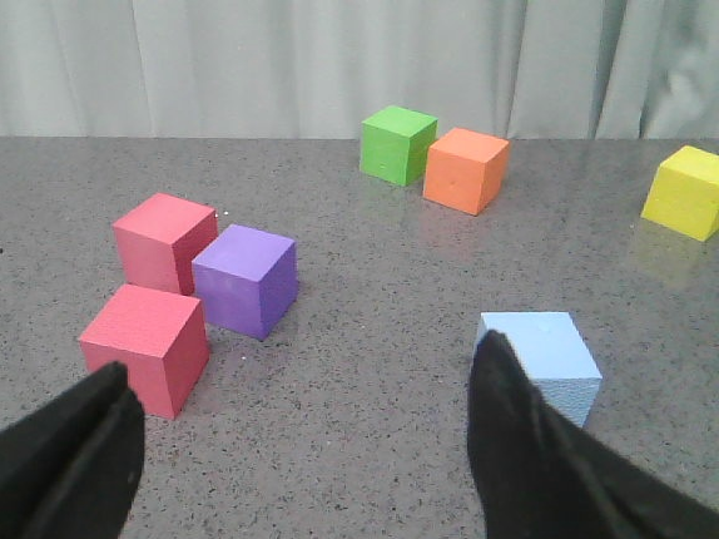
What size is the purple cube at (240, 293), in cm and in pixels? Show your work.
Physical span ≈ 8.2 cm
Edges: (230, 329), (258, 230)
Apparent span = √((258 − 230)² + (329 − 230)²) = 103 px
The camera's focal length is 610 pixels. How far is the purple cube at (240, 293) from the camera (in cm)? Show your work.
Distance from the camera = focal length × physical span / apparent span = 610 × 8.2 / 103 = 48.6 cm
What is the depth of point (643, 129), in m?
0.775
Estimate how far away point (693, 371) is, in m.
0.458
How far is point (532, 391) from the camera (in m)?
0.095
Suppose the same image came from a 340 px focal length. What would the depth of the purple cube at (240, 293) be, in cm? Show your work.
Distance from the camera = focal length × physical span / apparent span = 340 × 8.2 / 103 = 27.1 cm
